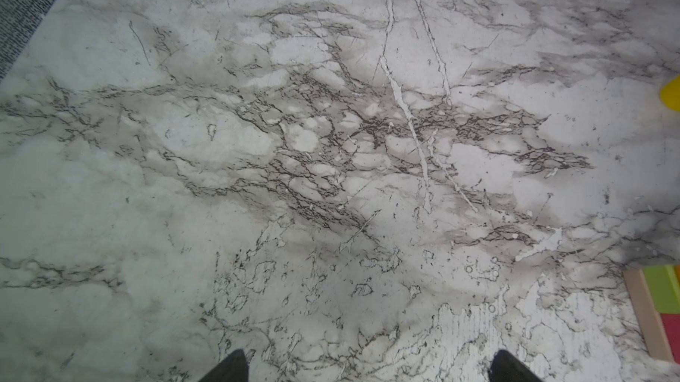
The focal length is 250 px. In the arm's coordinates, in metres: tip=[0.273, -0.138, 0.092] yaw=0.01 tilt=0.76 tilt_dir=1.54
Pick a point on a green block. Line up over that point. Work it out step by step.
Green block: at (662, 281)
Spot straight below the gripper: (361, 335)
Error right in the image ≈ 0.206 m
Error up in the image ≈ 0.032 m
Image right, in the arm's axes = (cos(yaw), sin(yaw)) = (cos(0.01), sin(0.01)) = (1.000, 0.010)
Image up, in the arm's axes = (-sin(yaw), cos(yaw)) = (-0.010, 1.000)
Move = error right × image right + error up × image up = 0.206 × (1.000, 0.010) + 0.032 × (-0.010, 1.000) = (0.206, 0.034) m
Target = tip + move = (0.273, -0.138) + (0.206, 0.034) = (0.479, -0.104) m
Distance to move = √(0.206² + 0.034²) = 0.209 m
Already lined up (within 0.02 m)? 0.209 ≥ 0.02, so no
